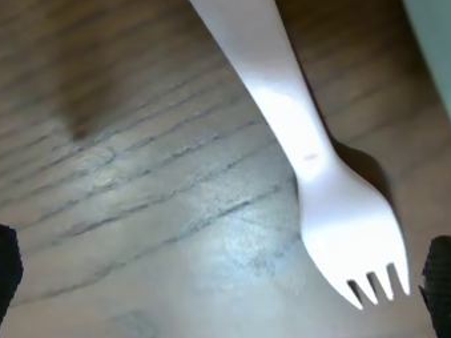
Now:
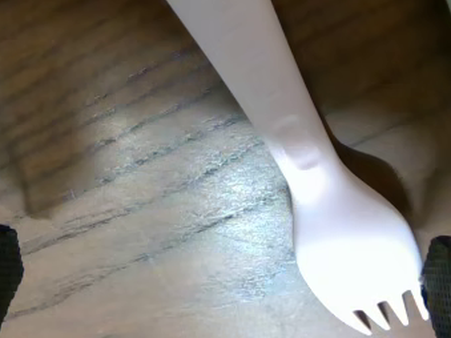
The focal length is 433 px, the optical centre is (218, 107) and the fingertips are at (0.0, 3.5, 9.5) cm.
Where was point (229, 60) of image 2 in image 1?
[251, 75]
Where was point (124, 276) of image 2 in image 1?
[154, 256]
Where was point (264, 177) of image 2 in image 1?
[274, 168]
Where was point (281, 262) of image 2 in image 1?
[288, 243]
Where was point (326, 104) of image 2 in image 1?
[326, 109]
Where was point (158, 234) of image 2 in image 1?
[187, 218]
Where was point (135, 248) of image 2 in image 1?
[166, 230]
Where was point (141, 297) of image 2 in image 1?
[168, 275]
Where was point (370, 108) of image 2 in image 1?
[360, 113]
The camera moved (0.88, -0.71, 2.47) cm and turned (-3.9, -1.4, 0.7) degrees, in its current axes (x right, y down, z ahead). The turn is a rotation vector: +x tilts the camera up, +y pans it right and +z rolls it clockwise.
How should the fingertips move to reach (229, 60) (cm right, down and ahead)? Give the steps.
Match in image 1: (251, 75)
Lens distortion: small
With the camera's turn undone = (251, 75) rotated by (3.9, 1.4, -0.7) degrees = (261, 45)
Parallax in x = 261 - 229 = 32 px
Pixels from centre = 261 - 218 = 43 px
Depth = (focal length * move right - pixels from centre * move ahead) / parallax = (433 * 0.88 - 43 * 2.47) / 32 = (381.04 - 106.21) / 32 = 274.83 / 32 = 8.6 cm
Right of the camera = (x - centre x) * depth / focal length = (229 - 218) * 8.6 / 433 = 0.2 cm
Down from the camera = (y - centre y) * depth / focal length = (60 - 107) * 8.6 / 433 = -0.9 cm
From the fingertips = (right, down, depth) - fingertips = (0.2, -0.9, 8.6) - (0.0, 3.5, 9.5) = (0.2, -4.4, -0.9) cm
Between the fingers? no
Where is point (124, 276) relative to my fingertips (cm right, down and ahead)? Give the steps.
Match in image 1: (154, 256)
Lens distortion: small
With the camera's turn undone = (154, 256) rotated by (3.9, 1.4, -0.7) degrees = (168, 224)
Parallax in y = 224 - 276 = -52 px
Pixels from centre = 224 - 107 = 117 px
Depth = (focal length * move down - pixels from centre * move ahead) / parallax = (433 * (-0.71) - 117 * 2.47) / (-52) = (-307.43 - 288.99) / (-52) = -596.42 / (-52) = 11.5 cm
Right of the camera = (x - centre x) * depth / focal length = (124 - 218) * 11.5 / 433 = -2.5 cm
Down from the camera = (y - centre y) * depth / focal length = (276 - 107) * 11.5 / 433 = 4.5 cm
From the fingertips = (right, down, depth) - fingertips = (-2.5, 4.5, 11.5) - (0.0, 3.5, 9.5) = (-2.5, 1.0, 2.0) cm
Between the fingers? maybe
